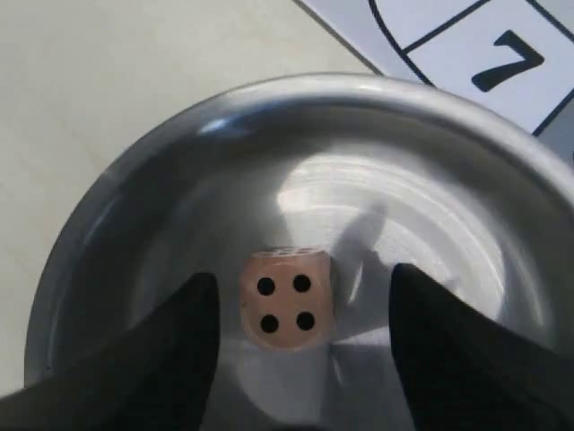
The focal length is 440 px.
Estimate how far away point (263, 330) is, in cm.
14.0
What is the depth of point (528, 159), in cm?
11.8
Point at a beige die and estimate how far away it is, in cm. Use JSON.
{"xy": [285, 295], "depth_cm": 13.9}
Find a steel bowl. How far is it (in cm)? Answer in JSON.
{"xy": [383, 172], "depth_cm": 16.1}
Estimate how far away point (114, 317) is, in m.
0.157
